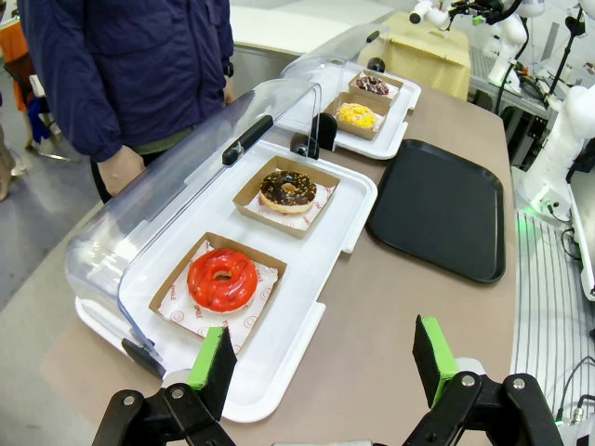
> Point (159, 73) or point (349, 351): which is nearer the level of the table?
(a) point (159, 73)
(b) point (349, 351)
(b)
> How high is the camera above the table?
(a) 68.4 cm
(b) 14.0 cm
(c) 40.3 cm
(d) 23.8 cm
(c)
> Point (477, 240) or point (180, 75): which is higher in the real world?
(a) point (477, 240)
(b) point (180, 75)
(b)
